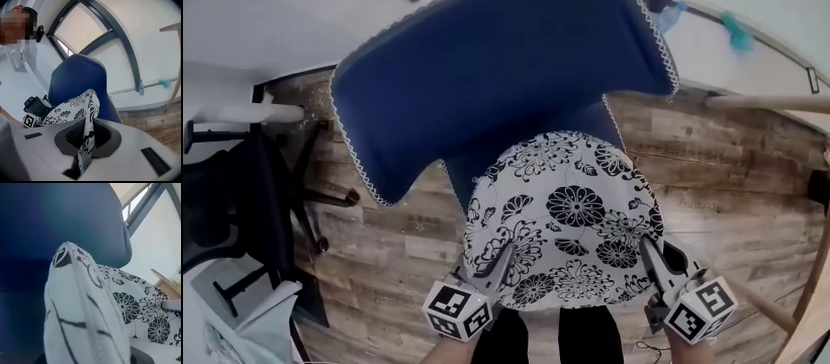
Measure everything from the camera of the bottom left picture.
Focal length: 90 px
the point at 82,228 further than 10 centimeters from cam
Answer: Yes
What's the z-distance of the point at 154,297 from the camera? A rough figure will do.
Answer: About 23 centimeters from the camera.
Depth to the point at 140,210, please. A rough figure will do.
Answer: The depth is 69 centimeters.
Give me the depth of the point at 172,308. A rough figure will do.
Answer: It's 18 centimeters away.
